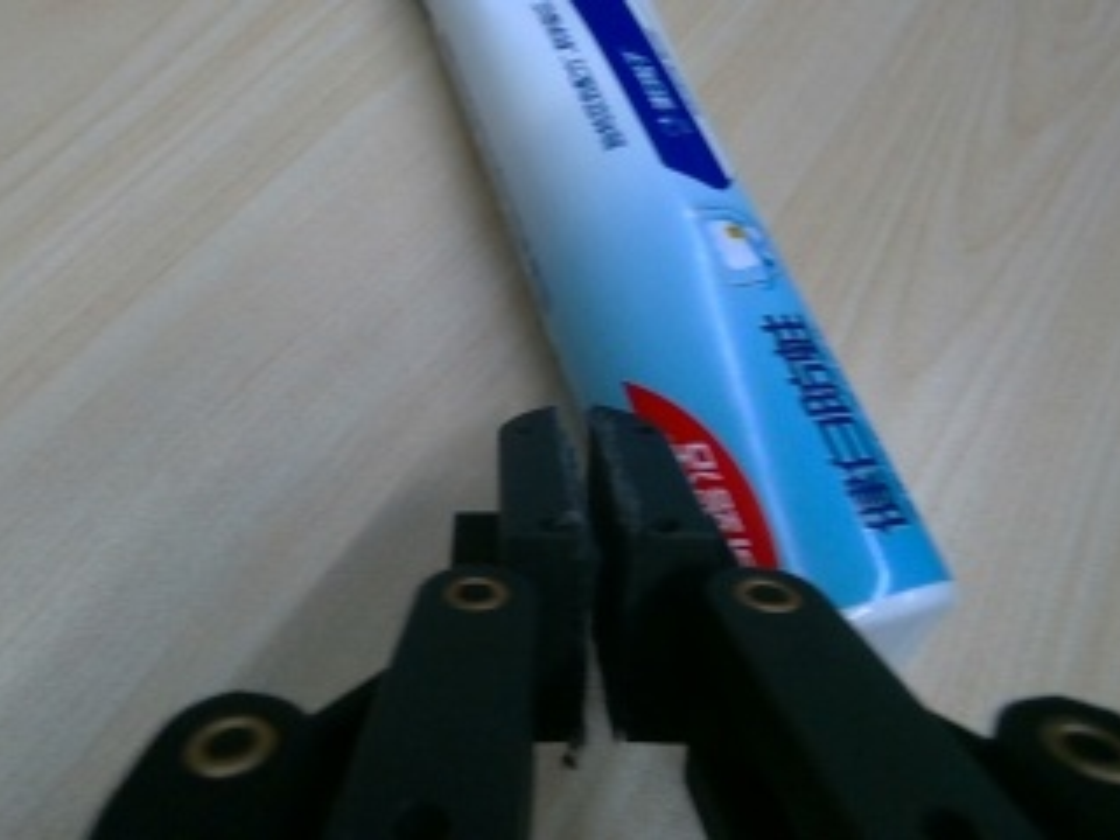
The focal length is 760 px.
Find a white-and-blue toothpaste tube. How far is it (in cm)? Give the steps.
Position in the image: (684, 337)
Edge pixels: (568, 379), (782, 267)
Apparent size = sqrt((782 - 568)**2 + (379 - 267)**2) = 242 px
Physical size ~ 3.3 cm
Distance from the camera = focal length * physical size / apparent size = 760 * 3.3 / 242 = 10.4 cm
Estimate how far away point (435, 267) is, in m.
0.141
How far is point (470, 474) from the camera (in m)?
0.127
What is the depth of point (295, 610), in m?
0.114
